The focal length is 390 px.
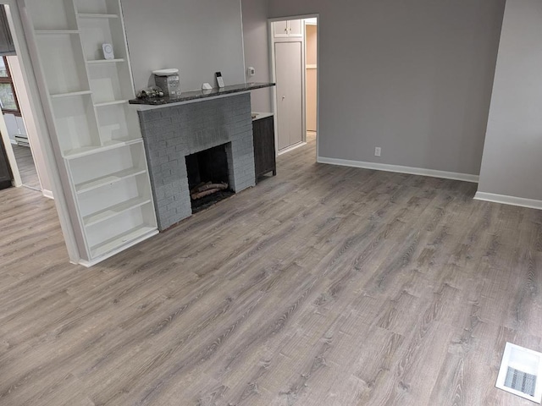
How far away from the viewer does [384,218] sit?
12.9 ft

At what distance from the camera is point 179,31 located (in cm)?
383

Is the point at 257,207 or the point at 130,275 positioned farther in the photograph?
the point at 257,207

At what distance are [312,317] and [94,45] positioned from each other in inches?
109

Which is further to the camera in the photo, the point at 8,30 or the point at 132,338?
the point at 8,30

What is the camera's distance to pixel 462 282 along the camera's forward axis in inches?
112

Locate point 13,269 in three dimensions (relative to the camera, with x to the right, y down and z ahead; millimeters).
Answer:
(-2188, 566, 3311)

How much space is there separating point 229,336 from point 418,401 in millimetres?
1119

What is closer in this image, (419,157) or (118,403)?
(118,403)

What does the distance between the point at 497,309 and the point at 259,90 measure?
434 cm

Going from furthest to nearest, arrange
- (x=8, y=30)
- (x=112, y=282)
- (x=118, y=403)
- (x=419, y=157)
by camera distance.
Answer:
(x=419, y=157) > (x=8, y=30) > (x=112, y=282) > (x=118, y=403)

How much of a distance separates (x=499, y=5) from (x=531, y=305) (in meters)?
3.28

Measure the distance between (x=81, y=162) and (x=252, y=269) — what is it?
5.57 ft

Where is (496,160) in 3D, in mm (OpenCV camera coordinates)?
(2371, -449, 4086)

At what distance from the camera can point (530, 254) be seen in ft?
10.4

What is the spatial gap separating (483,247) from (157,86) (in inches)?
128

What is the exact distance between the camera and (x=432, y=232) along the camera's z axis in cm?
361

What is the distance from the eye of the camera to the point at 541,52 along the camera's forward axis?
3.58 metres

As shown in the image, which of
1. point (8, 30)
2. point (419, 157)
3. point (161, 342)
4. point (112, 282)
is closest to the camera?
point (161, 342)

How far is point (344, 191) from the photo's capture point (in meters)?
4.75

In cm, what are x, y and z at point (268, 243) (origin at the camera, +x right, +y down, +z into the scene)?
(-2, 37, 355)

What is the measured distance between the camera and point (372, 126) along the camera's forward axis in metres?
5.37

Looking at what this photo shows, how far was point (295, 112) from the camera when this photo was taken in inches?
266
